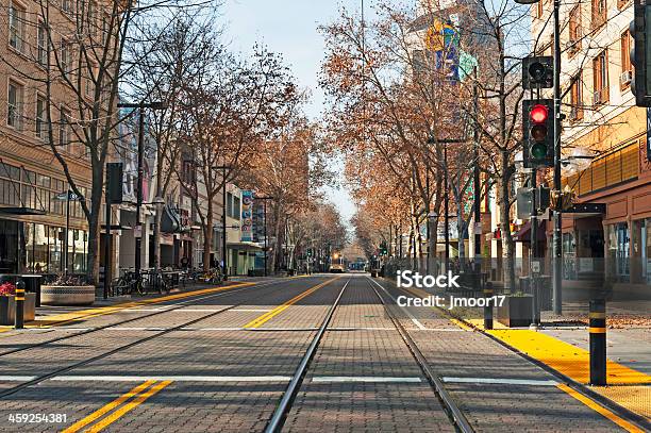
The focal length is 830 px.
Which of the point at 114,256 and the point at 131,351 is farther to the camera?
the point at 114,256

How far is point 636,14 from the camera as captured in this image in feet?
25.7

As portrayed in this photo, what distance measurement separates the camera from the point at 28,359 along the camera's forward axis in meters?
13.8

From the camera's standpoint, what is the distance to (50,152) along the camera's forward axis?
136 feet

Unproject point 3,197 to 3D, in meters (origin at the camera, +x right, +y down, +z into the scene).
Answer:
(-14.12, -0.84, 36.28)

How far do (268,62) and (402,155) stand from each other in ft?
35.5

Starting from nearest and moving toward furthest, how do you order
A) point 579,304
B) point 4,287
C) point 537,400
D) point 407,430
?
point 407,430, point 537,400, point 4,287, point 579,304

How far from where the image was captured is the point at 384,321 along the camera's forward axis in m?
22.7

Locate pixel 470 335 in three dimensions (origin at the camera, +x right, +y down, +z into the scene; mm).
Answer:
(3297, 2706, 18781)

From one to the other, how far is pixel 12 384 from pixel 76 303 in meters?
18.0

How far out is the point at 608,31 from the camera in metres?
33.8

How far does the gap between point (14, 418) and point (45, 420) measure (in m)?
0.36

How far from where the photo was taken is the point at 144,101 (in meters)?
35.3

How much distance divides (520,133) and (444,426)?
27786 millimetres

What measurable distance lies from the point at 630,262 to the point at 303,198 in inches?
1964

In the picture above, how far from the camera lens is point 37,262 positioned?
40406mm

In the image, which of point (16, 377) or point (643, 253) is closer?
point (16, 377)

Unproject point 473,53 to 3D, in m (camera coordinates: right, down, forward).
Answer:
(5.67, -6.21, 31.58)

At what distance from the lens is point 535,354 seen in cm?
1472

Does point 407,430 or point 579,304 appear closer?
point 407,430

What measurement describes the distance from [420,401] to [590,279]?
76.1 ft

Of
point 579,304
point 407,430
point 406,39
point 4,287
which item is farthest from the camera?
point 406,39

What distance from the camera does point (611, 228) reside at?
117 ft
